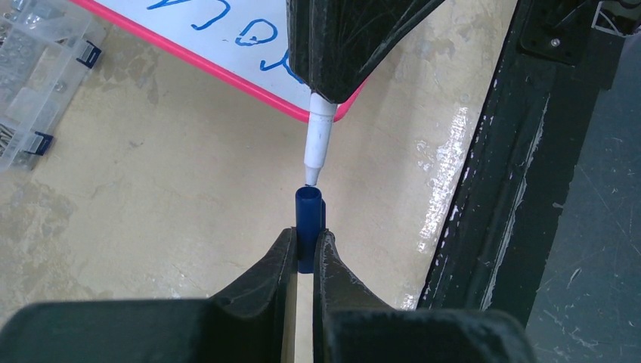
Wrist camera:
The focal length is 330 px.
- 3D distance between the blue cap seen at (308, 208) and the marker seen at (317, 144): 1.1 inches
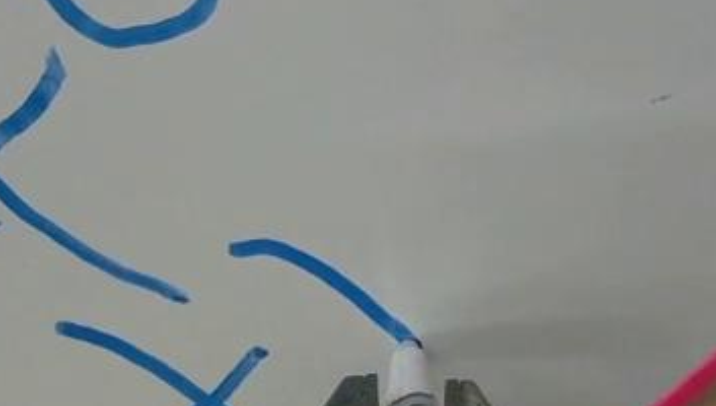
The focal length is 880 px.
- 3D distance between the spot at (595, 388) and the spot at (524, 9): 3.2 inches
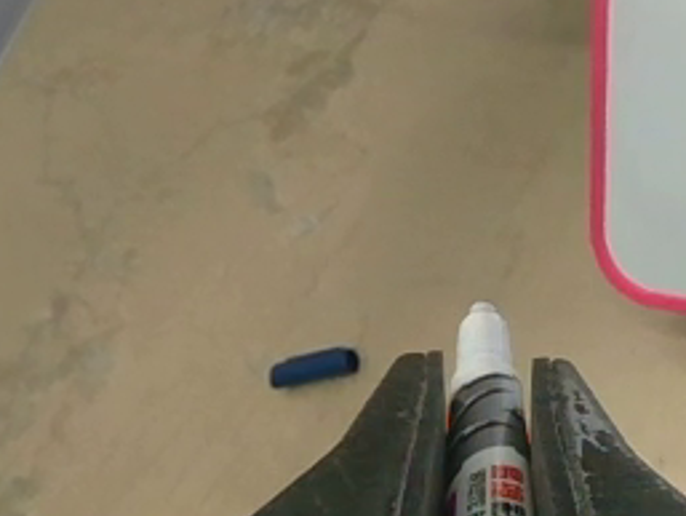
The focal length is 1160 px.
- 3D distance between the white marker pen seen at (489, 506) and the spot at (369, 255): 16.9 inches
